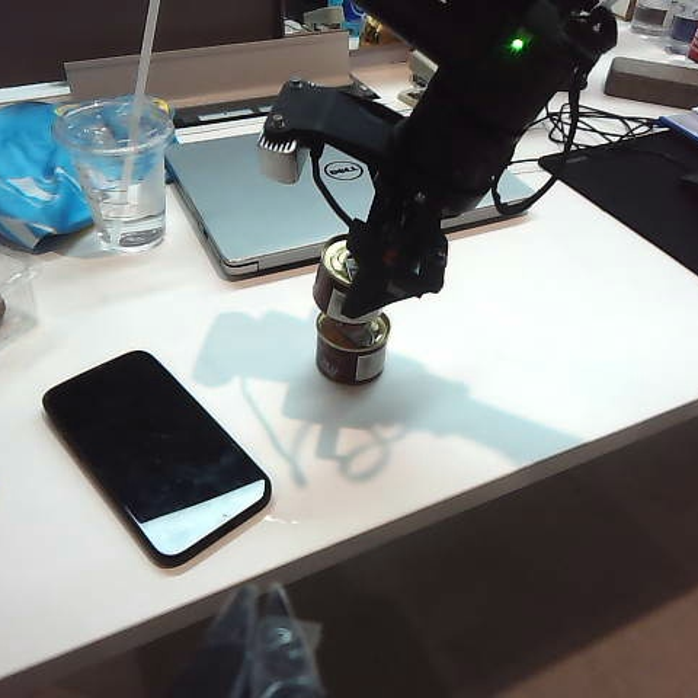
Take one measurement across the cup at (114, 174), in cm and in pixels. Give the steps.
True size ≈ 12.6 cm
Edges: (114, 99), (114, 249)
Apparent size = 249 - 99 = 150 px
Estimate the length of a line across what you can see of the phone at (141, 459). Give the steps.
True size ≈ 8.3 cm
Edges: (101, 490), (205, 411)
Apparent size = √((205 - 101)² + (490 - 411)²) = 131 px
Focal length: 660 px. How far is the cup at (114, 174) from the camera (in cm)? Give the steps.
Distance = focal length · true size / apparent size = 660 · 12.6 / 150 = 55.4 cm
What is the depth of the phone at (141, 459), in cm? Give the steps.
Distance = focal length · true size / apparent size = 660 · 8.3 / 131 = 41.8 cm
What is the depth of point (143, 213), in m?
0.575
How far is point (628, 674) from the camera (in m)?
1.070
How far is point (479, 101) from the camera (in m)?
0.326
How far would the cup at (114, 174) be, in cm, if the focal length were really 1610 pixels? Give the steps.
Distance = focal length · true size / apparent size = 1610 · 12.6 / 150 = 135.2 cm
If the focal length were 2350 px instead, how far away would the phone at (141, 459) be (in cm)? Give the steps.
Distance = focal length · true size / apparent size = 2350 · 8.3 / 131 = 148.9 cm
